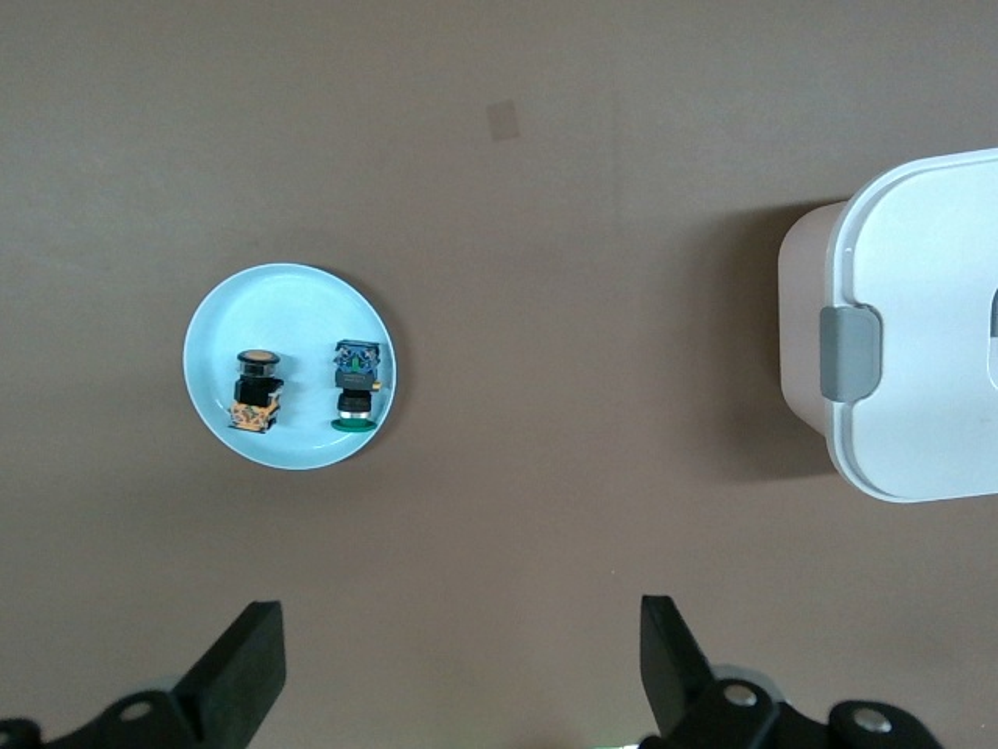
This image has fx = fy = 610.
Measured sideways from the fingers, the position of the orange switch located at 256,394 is 0.202 meters to the left.
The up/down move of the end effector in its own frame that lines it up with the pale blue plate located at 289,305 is 0.096 meters up.
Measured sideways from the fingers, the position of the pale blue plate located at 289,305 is 0.179 meters to the left.
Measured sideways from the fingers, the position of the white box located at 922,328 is 0.285 meters to the right.
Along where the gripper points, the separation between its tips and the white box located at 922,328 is 0.238 meters.
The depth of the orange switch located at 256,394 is 0.517 meters.
